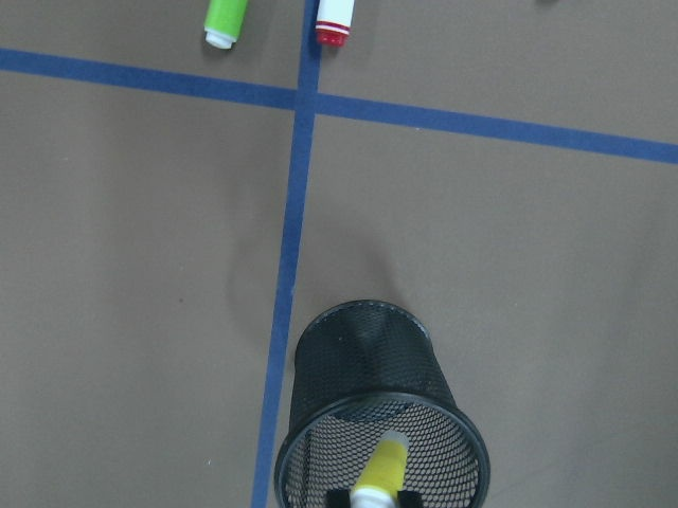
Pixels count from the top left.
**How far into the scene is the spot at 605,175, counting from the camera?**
approx. 10.3 inches

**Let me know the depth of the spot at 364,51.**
approx. 9.3 inches

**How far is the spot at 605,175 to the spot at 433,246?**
approx. 3.8 inches

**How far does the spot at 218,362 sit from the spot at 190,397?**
approx. 1.2 inches

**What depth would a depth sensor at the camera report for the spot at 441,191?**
approx. 10.3 inches

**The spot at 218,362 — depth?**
approx. 11.4 inches

